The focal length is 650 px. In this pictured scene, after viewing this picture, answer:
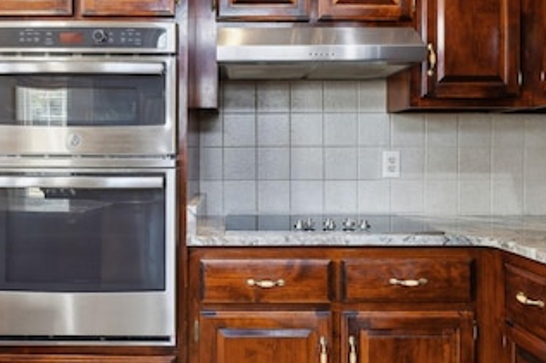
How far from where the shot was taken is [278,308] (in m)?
2.13

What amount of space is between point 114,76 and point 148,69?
117mm

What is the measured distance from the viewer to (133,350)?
2.10m

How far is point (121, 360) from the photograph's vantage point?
6.87 ft

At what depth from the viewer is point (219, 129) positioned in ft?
9.15

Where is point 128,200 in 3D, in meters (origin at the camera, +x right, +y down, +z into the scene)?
(-0.47, 0.06, 2.07)

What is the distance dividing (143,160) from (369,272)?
0.83m

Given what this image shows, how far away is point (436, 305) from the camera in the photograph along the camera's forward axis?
217cm

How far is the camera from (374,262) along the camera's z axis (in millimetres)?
2155

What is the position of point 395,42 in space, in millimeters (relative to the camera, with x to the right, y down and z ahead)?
(446, -514, 2393)

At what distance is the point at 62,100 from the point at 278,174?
1.06 m

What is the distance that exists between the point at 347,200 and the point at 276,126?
1.47 feet

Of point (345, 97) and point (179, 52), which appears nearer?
point (179, 52)

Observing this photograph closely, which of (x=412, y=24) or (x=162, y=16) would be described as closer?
(x=162, y=16)

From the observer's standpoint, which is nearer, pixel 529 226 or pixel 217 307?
pixel 217 307

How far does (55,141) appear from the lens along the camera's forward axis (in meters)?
2.04

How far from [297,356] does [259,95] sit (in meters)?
1.16

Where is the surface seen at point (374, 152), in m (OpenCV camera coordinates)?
(0.44, -0.13, 2.85)

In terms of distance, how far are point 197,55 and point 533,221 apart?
1.54 m

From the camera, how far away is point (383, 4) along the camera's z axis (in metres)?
2.46

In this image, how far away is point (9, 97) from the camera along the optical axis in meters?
2.04
